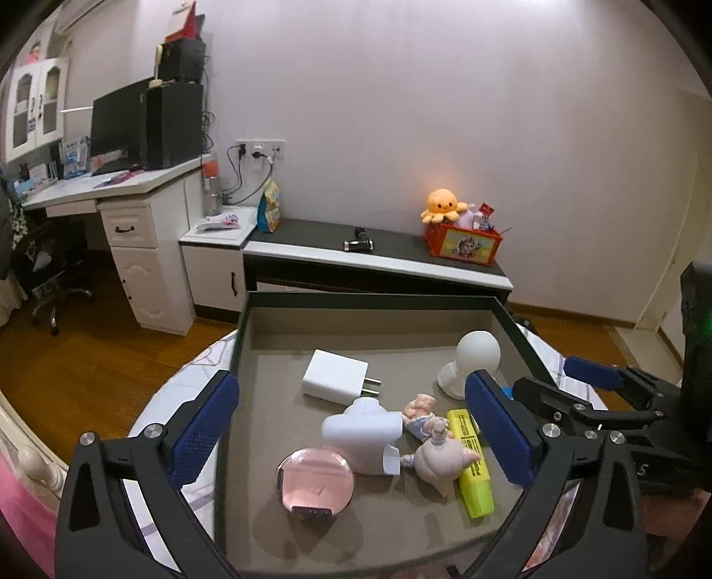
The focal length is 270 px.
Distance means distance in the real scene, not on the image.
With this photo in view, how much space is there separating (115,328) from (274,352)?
1.394 metres

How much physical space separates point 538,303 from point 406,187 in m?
1.264

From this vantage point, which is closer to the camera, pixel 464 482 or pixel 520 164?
pixel 464 482

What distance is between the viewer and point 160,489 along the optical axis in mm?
40

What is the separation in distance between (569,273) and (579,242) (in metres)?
0.235

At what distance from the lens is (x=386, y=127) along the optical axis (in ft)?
3.479

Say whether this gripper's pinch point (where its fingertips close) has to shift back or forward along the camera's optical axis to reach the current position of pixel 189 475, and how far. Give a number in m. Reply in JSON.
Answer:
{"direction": "back", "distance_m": 0.071}

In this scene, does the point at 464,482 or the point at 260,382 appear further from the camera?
the point at 260,382

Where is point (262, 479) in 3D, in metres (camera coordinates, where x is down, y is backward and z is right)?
(0.137, -0.160, -0.064)

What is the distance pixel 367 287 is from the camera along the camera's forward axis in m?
1.104

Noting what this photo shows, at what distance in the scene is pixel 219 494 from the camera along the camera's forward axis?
11.0cm

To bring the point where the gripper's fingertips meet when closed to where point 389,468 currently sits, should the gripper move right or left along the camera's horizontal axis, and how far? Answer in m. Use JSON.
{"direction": "right", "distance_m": 0.029}

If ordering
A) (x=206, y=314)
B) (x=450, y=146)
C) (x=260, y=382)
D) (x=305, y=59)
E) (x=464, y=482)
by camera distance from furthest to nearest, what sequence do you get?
1. (x=206, y=314)
2. (x=450, y=146)
3. (x=305, y=59)
4. (x=260, y=382)
5. (x=464, y=482)

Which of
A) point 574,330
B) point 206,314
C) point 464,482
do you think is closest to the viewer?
point 464,482

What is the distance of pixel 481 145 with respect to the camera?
3.512 ft

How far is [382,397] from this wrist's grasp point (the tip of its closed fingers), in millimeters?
127

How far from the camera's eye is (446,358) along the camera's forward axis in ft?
0.934

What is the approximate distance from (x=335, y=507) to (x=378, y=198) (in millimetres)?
1285

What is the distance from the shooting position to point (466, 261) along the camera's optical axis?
1193mm

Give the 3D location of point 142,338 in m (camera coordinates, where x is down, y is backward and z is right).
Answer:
(0.222, -1.044, -1.007)

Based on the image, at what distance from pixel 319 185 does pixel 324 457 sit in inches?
49.29

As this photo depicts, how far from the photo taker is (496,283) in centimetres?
108.0

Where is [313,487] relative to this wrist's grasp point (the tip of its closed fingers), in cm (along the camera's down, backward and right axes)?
(7.3, 0.7, -2.0)

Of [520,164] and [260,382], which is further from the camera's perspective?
[520,164]

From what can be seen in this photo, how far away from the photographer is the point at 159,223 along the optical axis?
82.4 cm

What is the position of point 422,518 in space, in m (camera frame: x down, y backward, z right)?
(0.167, -0.147, 0.054)

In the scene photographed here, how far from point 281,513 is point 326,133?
1283 millimetres
